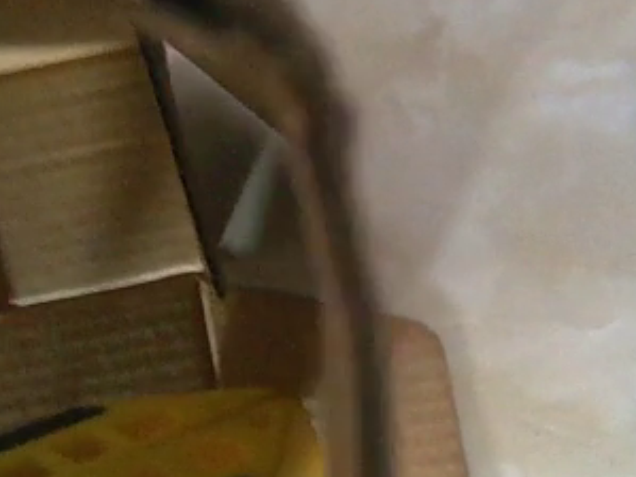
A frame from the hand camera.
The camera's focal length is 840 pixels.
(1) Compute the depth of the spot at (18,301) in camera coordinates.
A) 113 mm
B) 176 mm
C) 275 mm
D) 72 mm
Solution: B
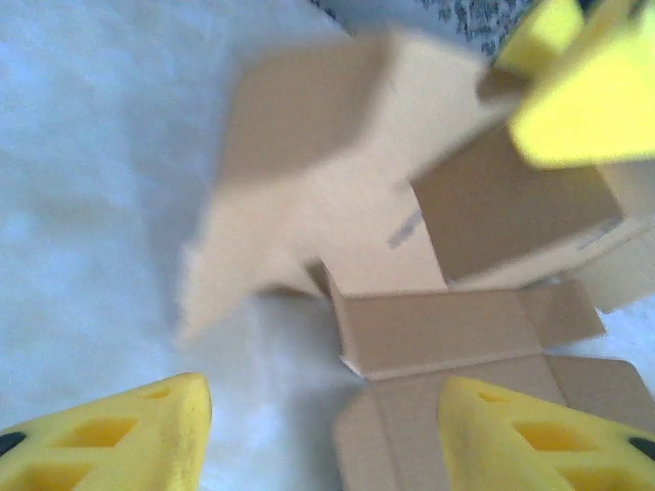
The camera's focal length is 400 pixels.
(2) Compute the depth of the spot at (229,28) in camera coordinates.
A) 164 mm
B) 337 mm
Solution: B
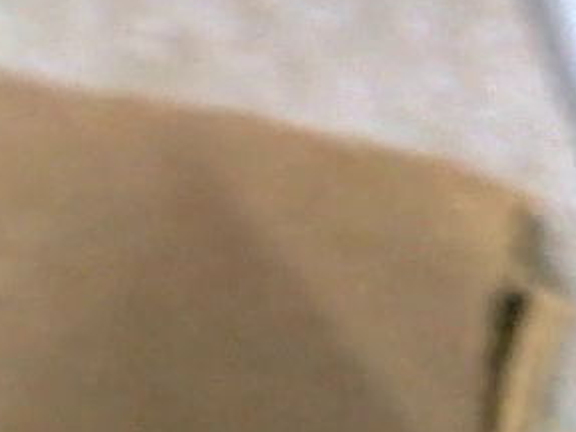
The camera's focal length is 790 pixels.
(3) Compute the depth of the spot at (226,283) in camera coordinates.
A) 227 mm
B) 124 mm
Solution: A
